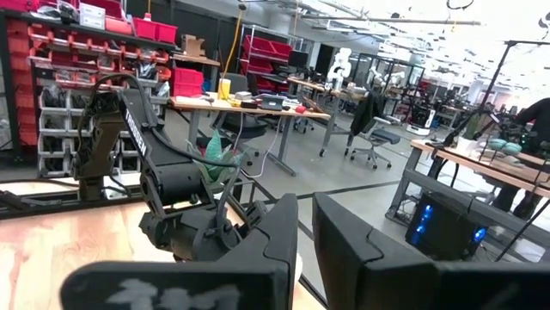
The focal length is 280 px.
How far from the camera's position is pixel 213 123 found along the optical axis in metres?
3.333

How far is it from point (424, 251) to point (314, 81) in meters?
3.116

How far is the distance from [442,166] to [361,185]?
1042 mm

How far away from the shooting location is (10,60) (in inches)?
75.36

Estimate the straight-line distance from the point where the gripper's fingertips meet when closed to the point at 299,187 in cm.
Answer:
300.7

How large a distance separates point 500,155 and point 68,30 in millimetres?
3334

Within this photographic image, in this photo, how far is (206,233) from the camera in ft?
1.026

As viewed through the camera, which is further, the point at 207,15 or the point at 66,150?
the point at 207,15

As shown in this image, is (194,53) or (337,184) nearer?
(337,184)

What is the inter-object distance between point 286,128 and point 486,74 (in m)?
3.655

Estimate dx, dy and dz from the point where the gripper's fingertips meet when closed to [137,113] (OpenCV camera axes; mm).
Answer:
(-225, -87, 317)

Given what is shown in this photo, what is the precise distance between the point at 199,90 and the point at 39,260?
7.174ft

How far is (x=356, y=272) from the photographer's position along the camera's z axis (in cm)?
6.2

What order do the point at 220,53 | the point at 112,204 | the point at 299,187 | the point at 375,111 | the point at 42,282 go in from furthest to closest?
1. the point at 220,53
2. the point at 375,111
3. the point at 299,187
4. the point at 112,204
5. the point at 42,282

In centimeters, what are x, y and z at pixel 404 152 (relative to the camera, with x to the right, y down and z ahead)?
(227.0, -8.7, 490.9)

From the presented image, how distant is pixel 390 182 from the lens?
378.8 cm

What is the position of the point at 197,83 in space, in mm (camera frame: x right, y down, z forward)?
(-718, -670, 2526)

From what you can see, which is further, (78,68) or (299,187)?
(299,187)

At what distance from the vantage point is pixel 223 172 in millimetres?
740

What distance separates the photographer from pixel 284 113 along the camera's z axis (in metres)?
2.834

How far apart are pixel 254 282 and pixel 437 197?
270.3cm

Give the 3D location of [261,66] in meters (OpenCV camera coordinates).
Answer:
(-0.280, -1.761, 5.389)

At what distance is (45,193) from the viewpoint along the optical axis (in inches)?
27.44

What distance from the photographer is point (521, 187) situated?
1965mm

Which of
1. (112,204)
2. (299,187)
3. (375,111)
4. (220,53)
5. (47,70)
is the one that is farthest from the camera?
(220,53)

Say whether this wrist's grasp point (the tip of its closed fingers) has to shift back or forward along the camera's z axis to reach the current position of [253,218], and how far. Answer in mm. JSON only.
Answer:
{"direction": "forward", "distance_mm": 323}

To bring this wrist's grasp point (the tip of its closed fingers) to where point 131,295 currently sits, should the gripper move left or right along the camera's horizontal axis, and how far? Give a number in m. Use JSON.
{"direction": "left", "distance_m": 0.029}
